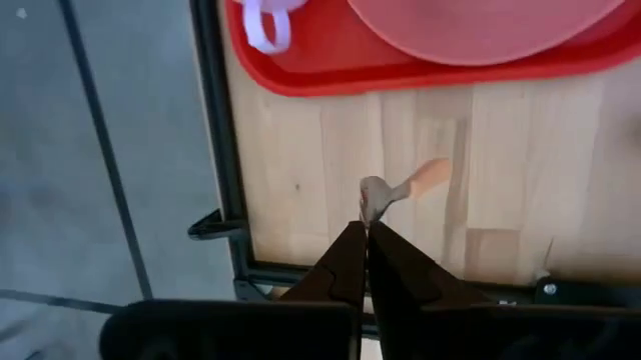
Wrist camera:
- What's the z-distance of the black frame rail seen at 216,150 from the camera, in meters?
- The camera is 0.364 m from the black frame rail seen at 216,150.
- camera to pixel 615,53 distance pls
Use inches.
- 9.0 in, roughly.
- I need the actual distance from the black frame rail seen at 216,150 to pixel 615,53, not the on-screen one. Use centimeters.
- 36.0 cm or so.
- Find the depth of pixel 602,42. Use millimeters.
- It's 236 mm away.
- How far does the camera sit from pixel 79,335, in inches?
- Approximately 86.2 in.
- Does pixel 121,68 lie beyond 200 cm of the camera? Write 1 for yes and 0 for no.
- 0
